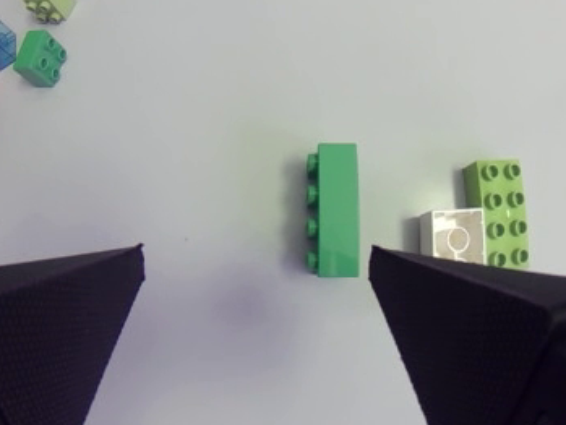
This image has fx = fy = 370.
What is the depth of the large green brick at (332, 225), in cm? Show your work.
True size ≈ 6.1 cm
Endpoints: (332, 143), (332, 276)
Apparent size = 276 − 143 = 133 px
Distance from the camera = focal length × true size / apparent size = 370 × 6.1 / 133 = 17.0 cm
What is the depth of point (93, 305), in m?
0.078
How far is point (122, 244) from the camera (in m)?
0.200
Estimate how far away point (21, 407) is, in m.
0.045
